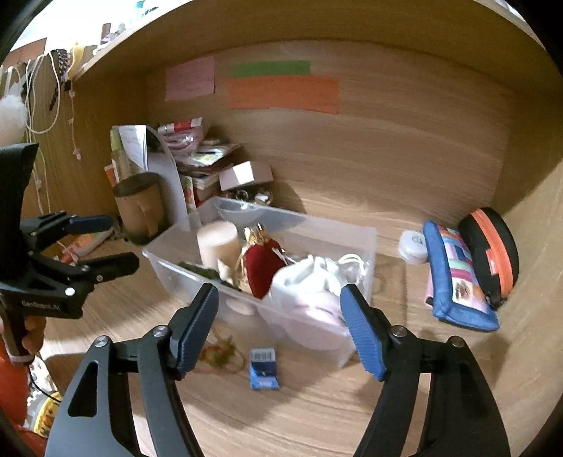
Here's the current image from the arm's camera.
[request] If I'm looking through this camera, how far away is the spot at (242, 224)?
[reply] roughly 356 mm
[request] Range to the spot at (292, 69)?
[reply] roughly 284 mm
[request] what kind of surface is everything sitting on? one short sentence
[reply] it's all on a light wood-look desktop.
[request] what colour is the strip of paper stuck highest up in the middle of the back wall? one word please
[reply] green
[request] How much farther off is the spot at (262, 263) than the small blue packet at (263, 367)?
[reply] roughly 66 mm
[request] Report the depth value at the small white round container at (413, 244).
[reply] roughly 319 mm
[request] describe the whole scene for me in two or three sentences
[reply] a see-through plastic bin full of mixed items, including a pale cylinder and something wrapped in white plastic, sits in the middle of a desk. papers and other bits are piled up behind it on the left, and a couple of colourful cases are on the right. black gripper parts poke in from the bottom, and another black device and part of a person's hand show at the left edge.
